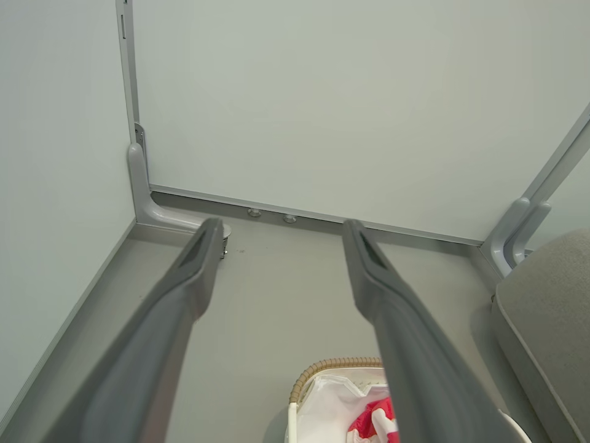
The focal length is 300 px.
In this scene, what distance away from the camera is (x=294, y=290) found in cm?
64.7

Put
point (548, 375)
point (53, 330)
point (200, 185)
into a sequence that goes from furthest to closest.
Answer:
point (200, 185) > point (548, 375) > point (53, 330)

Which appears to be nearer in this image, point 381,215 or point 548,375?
point 548,375

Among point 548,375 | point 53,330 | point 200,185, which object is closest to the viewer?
point 53,330

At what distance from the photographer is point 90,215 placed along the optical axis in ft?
1.371

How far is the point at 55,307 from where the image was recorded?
1.213 feet

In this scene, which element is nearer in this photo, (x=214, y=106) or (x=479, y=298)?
(x=214, y=106)

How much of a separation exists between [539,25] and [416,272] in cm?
55.2

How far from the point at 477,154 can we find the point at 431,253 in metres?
0.296

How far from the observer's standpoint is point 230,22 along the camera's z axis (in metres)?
0.492

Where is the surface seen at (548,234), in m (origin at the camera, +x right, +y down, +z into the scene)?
(0.671, 0.035, 0.827)

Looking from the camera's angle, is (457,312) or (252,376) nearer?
(252,376)

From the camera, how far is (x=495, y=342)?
26.13 inches

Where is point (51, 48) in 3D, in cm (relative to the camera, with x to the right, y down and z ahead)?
(-25.2, -18.0, 28.3)

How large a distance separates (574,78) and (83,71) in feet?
2.761

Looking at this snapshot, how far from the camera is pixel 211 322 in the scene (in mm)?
546

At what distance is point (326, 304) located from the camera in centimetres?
63.9

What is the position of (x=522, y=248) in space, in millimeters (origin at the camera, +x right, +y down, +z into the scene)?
(597, 70, 822)

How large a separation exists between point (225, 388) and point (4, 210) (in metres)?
0.381

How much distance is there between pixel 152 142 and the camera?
2.028 ft

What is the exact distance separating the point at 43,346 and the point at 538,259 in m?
0.788

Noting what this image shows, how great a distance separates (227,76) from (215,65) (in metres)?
0.028

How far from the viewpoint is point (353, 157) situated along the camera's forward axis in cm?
66.9
